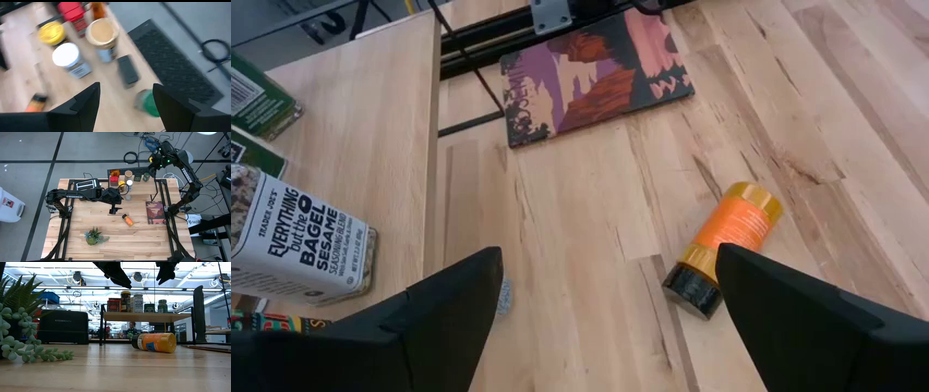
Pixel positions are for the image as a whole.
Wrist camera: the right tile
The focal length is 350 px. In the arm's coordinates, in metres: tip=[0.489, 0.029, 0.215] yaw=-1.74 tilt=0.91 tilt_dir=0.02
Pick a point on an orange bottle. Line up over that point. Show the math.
Orange bottle: pixel (735, 222)
Going straight down, the gripper lands at: (657, 352)
Offset right in the image ~ 0.071 m
Offset up in the image ~ 0.084 m
Image right, in the arm's axes = (cos(yaw), sin(yaw)) = (cos(-1.74), sin(-1.74)) = (-0.168, -0.986)
Image up, in the arm's axes = (-sin(yaw), cos(yaw)) = (0.986, -0.168)
Move = offset right * image right + offset up * image up = 0.071 * (-0.168, -0.986) + 0.084 * (0.986, -0.168) = (0.071, -0.084) m
Goal = tip + move = (0.489, 0.029) + (0.071, -0.084) = (0.560, -0.055) m
Length of the move = sqrt(0.071**2 + (-0.084)**2) = 0.110 m
Lined up before the move (within 0.02 m)? 0.110 >= 0.02, so no
